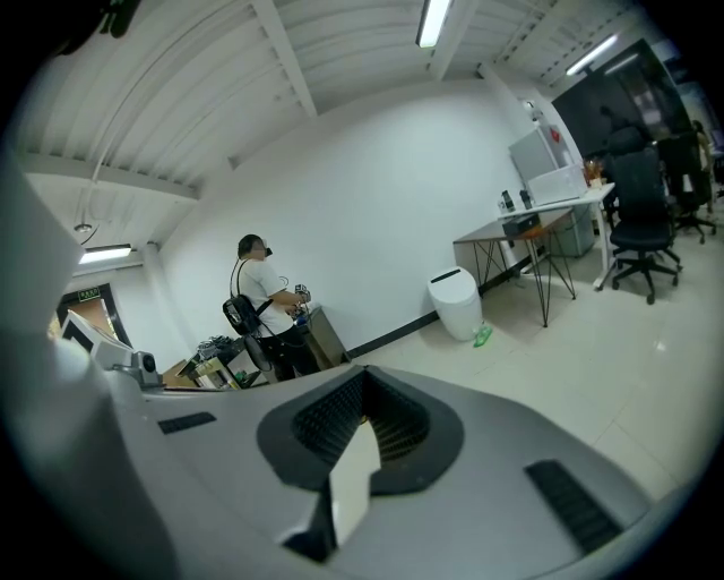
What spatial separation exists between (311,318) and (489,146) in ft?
9.28

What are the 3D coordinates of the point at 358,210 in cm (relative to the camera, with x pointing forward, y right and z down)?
(164.4, -6.5, -74.2)

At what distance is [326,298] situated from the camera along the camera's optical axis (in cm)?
181.1

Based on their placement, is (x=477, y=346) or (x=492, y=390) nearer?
(x=492, y=390)

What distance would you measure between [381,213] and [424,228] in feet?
1.54

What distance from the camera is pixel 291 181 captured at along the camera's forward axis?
1584 millimetres

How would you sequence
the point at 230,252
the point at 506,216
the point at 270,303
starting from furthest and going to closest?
the point at 230,252 > the point at 506,216 > the point at 270,303

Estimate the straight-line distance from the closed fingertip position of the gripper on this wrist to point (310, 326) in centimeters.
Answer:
142.3

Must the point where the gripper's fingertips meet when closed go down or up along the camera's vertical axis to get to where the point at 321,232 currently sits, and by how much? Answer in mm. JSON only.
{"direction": "up", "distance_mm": 576}

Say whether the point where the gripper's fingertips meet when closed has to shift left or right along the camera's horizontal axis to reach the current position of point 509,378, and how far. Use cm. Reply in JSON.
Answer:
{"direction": "right", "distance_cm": 89.8}

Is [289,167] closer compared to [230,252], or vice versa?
[289,167]

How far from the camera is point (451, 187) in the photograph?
1.59m

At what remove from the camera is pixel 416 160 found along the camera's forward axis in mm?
1541

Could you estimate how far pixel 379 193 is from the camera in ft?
5.29

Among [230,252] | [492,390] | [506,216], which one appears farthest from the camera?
[230,252]

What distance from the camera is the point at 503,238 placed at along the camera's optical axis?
0.97m

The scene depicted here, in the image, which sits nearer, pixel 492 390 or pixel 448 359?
pixel 492 390

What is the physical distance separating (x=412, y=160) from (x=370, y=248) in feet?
3.47

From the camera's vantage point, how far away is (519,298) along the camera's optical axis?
1349mm

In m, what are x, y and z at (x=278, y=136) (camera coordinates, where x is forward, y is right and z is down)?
(1.477, -0.981, -1.687)

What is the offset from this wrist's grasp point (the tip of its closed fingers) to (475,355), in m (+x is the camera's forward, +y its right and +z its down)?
(1.009, 0.853, 0.490)

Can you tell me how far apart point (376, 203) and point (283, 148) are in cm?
123.7

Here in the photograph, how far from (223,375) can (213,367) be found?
0.32 meters

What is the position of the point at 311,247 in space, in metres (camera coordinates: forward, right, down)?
(1.713, -0.549, -0.377)

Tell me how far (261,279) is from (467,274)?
1.64 m

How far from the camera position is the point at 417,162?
1.55 m

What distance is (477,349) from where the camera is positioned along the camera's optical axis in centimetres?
115.0
